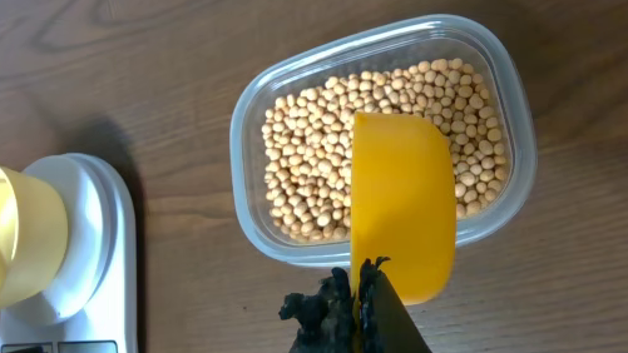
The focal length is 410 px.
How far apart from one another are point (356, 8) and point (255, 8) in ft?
0.312

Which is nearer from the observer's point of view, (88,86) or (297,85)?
(297,85)

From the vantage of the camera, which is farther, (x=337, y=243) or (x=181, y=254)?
(x=181, y=254)

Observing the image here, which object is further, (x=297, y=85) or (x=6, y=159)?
(x=6, y=159)

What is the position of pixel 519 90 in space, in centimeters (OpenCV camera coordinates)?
(9.8, -4.1, 18.4)

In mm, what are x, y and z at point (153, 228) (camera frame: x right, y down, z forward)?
(-136, 44, 359)

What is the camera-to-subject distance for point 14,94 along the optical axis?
47.6cm

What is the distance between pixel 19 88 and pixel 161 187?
0.824 feet

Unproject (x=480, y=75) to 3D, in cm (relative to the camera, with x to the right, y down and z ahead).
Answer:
(9.0, -5.5, 21.2)

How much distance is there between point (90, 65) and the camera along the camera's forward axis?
0.428 meters

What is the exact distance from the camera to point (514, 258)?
23.5cm

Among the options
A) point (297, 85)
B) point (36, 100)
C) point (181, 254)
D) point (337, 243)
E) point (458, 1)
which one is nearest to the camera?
point (337, 243)

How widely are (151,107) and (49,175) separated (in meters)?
0.101

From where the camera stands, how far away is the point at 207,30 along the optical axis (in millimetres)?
368

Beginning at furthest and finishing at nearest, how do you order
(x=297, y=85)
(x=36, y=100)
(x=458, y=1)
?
(x=36, y=100), (x=458, y=1), (x=297, y=85)

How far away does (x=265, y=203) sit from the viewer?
0.243m

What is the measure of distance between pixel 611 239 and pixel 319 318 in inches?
8.41

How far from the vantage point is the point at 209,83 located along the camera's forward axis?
1.172 feet

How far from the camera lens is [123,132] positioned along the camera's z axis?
39.3cm

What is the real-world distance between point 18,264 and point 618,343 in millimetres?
384

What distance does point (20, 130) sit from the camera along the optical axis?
1.514 feet

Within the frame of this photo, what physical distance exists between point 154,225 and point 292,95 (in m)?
0.187

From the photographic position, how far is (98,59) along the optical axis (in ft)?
1.394
